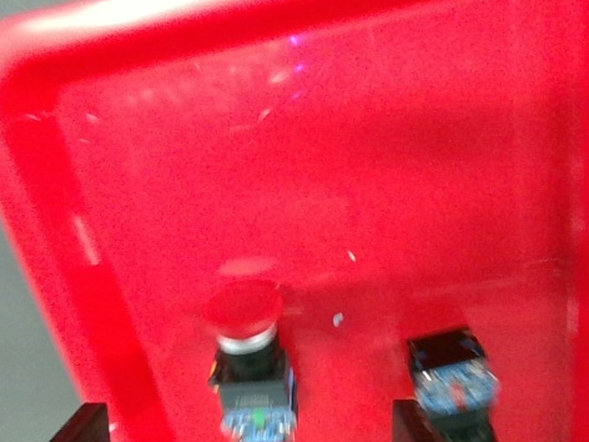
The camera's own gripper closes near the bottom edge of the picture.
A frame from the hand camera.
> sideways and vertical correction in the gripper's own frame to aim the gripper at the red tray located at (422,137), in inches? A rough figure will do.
3 inches right / 4 inches up
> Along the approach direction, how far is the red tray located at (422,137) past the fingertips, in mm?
approx. 51 millimetres
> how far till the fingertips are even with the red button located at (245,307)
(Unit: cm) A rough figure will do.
approx. 8 centimetres
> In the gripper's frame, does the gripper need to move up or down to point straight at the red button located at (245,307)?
up
